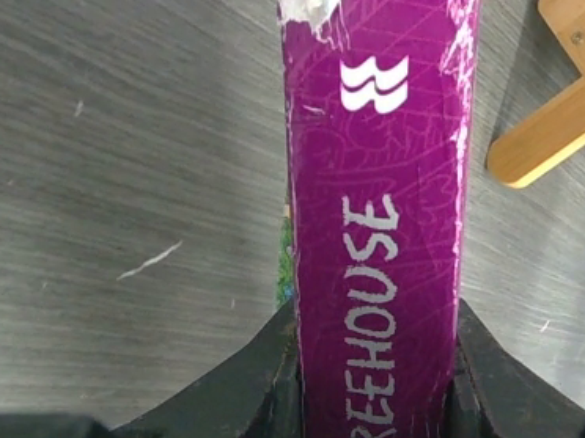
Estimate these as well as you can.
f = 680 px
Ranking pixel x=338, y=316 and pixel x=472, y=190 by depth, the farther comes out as pixel x=472, y=190.
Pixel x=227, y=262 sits 0.259 metres from the camera.
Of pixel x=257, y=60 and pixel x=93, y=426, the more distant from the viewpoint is pixel x=257, y=60.
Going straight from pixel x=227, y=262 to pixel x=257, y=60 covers 0.075 metres.
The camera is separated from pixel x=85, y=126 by 0.211 metres.
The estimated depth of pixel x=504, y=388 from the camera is 0.086 metres.
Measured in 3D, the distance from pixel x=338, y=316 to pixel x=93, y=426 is 0.054 metres.
